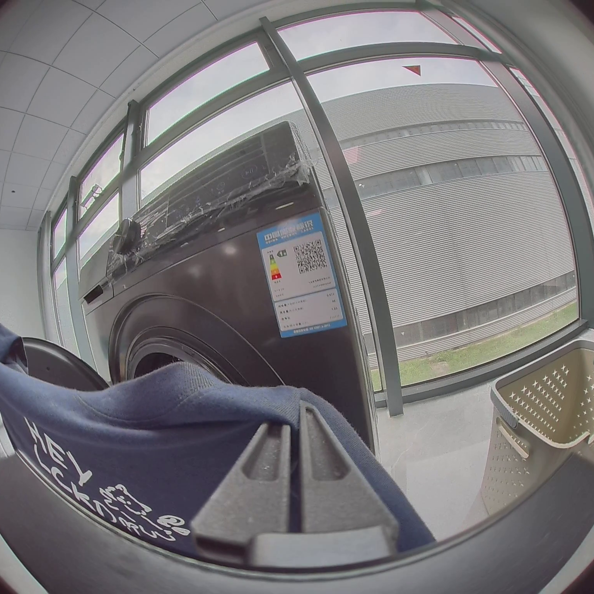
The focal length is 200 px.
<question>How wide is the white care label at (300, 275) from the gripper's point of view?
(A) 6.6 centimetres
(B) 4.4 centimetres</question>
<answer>A</answer>
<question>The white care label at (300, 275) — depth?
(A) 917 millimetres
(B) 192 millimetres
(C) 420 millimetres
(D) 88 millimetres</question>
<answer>B</answer>
